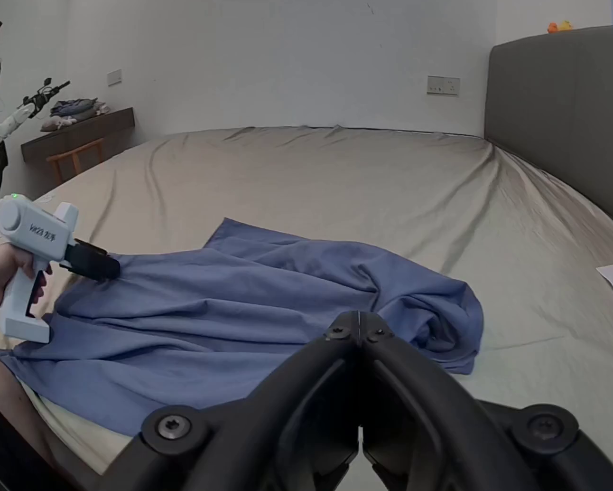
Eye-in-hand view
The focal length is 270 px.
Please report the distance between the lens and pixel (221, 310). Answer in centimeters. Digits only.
31.4
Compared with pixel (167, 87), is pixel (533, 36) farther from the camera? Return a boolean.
False
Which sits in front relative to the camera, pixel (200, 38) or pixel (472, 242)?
pixel (472, 242)
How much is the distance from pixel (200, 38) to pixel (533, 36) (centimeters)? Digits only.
168.6
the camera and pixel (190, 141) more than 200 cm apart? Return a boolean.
False
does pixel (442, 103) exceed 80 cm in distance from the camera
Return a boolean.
True
